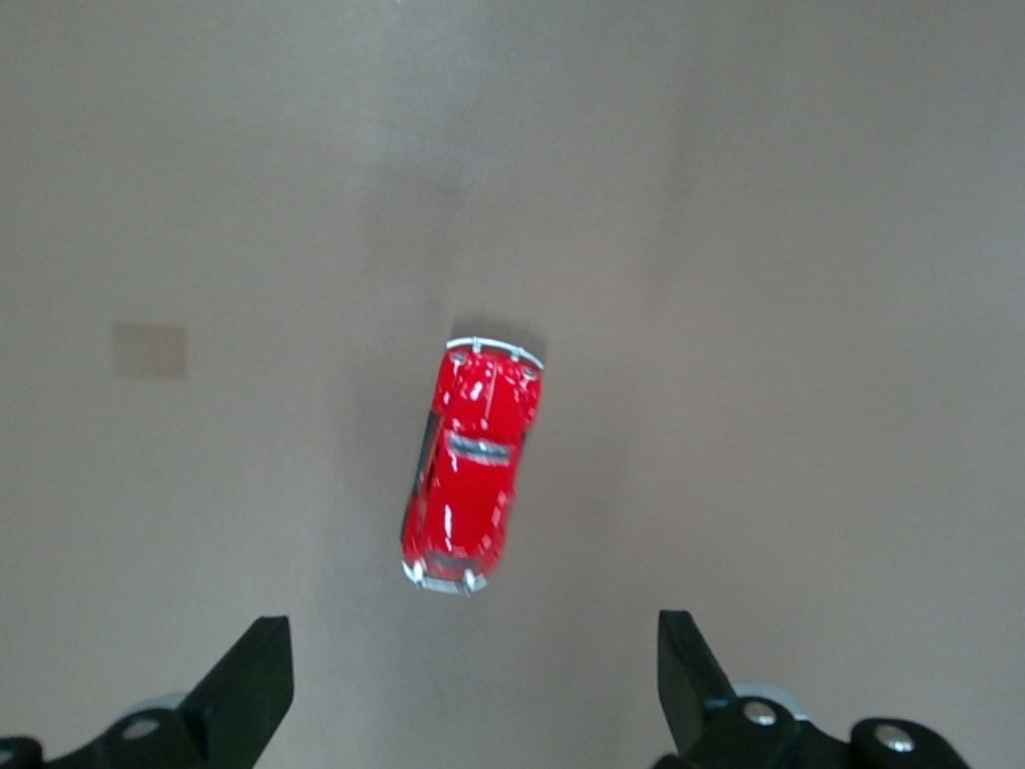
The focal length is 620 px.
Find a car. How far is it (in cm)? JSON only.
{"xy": [486, 401], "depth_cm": 25.9}
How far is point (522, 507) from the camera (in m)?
0.297
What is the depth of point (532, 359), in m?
0.281
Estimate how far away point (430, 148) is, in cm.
25.9
